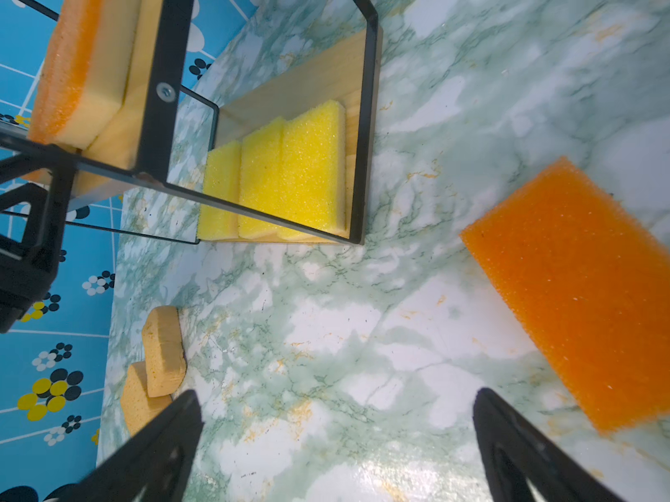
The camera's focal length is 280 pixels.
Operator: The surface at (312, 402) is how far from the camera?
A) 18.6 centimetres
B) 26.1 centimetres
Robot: B
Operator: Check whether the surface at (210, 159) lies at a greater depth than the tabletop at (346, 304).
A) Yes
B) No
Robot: A
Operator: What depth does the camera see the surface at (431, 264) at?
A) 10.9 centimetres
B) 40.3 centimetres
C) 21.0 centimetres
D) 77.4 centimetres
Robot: C
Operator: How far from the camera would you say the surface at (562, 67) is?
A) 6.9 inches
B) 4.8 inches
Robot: A
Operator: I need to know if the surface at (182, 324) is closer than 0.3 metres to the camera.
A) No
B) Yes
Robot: A
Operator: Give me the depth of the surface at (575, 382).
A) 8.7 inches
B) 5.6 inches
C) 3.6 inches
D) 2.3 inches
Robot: B
